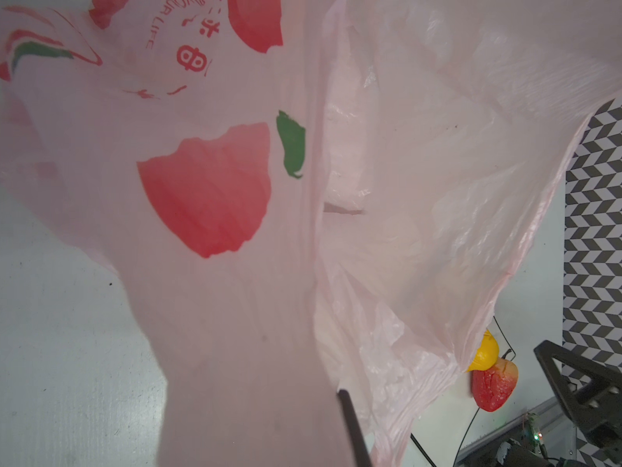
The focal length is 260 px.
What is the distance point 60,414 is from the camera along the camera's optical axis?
0.178 metres

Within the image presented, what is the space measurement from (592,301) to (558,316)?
0.067m

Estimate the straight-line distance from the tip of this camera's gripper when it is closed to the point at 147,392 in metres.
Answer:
0.183

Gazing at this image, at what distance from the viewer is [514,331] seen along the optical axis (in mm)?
474

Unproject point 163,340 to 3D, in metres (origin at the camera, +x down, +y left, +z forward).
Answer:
(0.077, 0.113, 0.198)

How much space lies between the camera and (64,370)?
180 millimetres

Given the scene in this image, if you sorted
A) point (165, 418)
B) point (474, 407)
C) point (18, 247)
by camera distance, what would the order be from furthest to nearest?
point (474, 407)
point (165, 418)
point (18, 247)

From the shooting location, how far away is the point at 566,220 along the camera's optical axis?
0.585 metres

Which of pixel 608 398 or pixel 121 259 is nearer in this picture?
pixel 121 259

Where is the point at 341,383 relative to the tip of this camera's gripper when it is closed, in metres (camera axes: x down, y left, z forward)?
(0.040, -0.021, 0.079)

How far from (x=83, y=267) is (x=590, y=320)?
850mm

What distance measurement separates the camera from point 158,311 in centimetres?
19.4

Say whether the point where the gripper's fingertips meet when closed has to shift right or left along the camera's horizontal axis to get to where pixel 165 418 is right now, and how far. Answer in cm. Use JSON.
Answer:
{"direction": "left", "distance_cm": 11.9}

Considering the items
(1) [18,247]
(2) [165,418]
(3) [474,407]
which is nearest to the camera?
(1) [18,247]

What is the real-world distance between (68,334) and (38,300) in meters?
0.029

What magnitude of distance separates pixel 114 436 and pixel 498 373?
0.458 metres

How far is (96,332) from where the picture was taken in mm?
190

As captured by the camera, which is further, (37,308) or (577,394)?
(577,394)

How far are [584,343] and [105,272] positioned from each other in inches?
33.04

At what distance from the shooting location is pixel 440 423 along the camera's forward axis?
0.376m

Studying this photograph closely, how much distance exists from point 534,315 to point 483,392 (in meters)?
0.248

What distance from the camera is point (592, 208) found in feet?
1.812

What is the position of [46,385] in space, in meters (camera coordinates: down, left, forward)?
(0.097, 0.180, 0.176)

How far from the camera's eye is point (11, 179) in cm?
16.6

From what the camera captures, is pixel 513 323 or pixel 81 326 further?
pixel 513 323

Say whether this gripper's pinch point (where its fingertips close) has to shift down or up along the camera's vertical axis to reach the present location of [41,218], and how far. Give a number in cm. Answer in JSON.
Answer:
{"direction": "up", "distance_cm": 6.3}

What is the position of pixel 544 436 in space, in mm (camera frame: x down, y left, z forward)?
(364, -449, 485)
